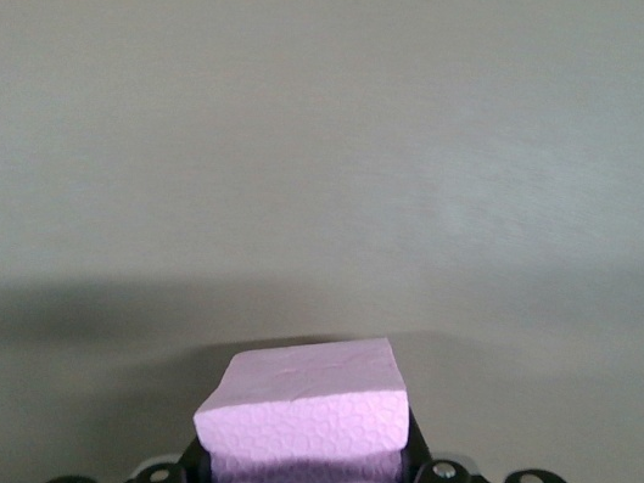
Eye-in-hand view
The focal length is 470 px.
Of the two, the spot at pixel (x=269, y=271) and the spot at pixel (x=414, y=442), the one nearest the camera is the spot at pixel (x=414, y=442).
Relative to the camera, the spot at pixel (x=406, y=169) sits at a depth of 236 mm.
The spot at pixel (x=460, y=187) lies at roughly 236 mm from the camera.
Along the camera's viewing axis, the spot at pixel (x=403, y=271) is 235 mm out.
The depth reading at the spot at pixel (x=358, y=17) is 238 mm.
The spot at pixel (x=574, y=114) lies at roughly 237 mm from the camera.
